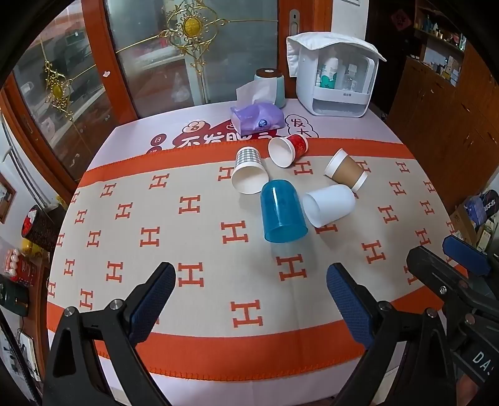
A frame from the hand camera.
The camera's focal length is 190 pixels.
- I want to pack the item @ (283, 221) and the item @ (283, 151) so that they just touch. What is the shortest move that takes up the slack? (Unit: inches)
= 3.6
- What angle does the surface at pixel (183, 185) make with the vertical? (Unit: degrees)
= 90
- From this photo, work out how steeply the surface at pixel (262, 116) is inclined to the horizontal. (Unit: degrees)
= 49
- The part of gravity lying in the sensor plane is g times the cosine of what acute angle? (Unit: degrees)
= 55
